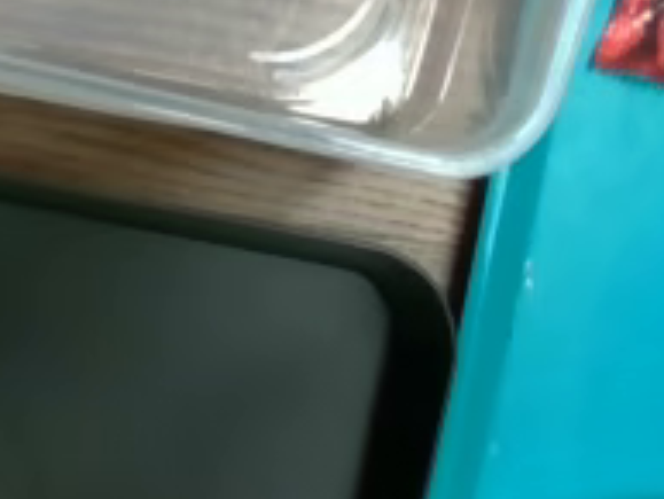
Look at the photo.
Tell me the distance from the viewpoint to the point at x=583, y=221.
I'd say 30.8 centimeters.
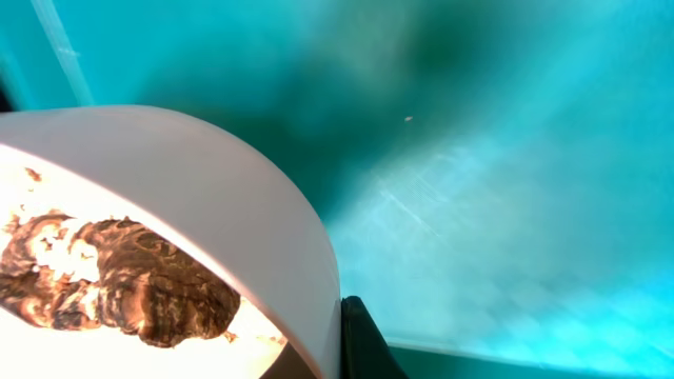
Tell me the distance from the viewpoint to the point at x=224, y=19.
I'd say 11.5 centimeters.
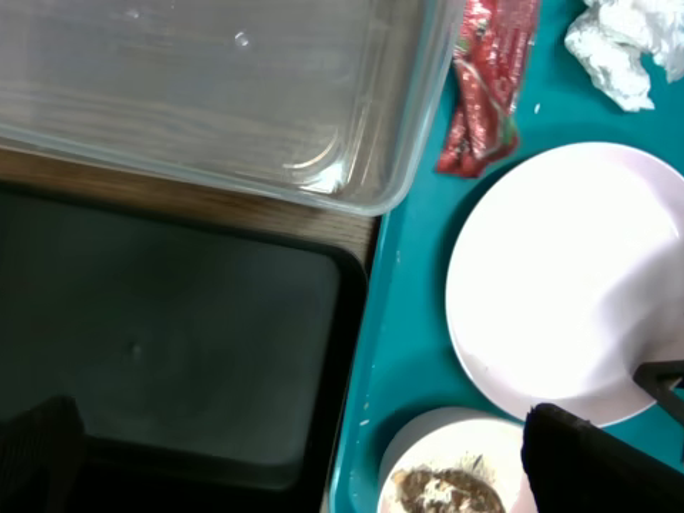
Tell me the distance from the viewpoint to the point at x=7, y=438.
I'd say 6.8 centimeters.
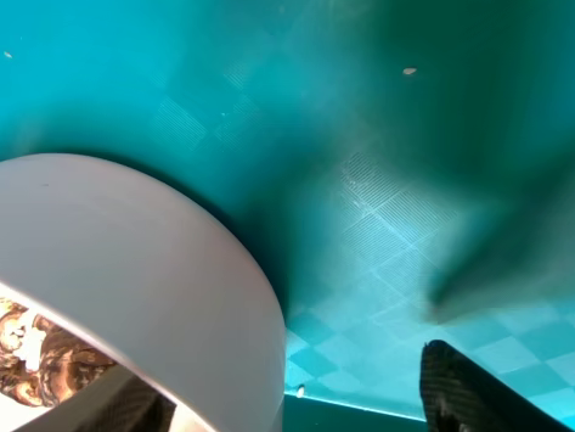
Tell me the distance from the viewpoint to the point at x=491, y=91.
I'd say 6.5 centimeters.
